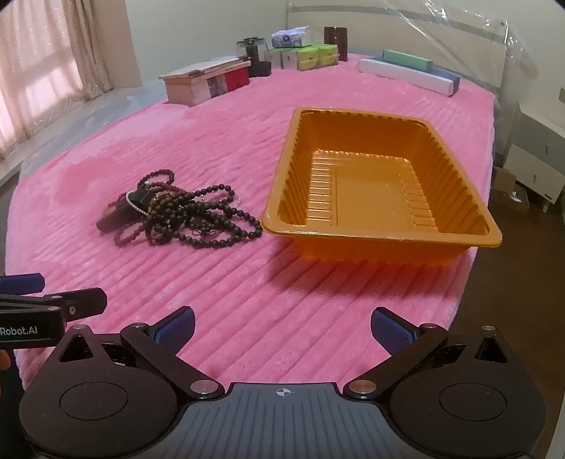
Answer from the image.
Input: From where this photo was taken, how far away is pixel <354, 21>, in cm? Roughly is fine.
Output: 136cm
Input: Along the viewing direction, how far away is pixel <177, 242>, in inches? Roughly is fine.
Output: 11in
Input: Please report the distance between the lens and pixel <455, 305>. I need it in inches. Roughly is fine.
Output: 8in
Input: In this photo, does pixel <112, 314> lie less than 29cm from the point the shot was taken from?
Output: yes
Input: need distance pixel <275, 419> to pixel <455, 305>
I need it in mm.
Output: 227mm
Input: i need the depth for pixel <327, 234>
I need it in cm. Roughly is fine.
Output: 19cm
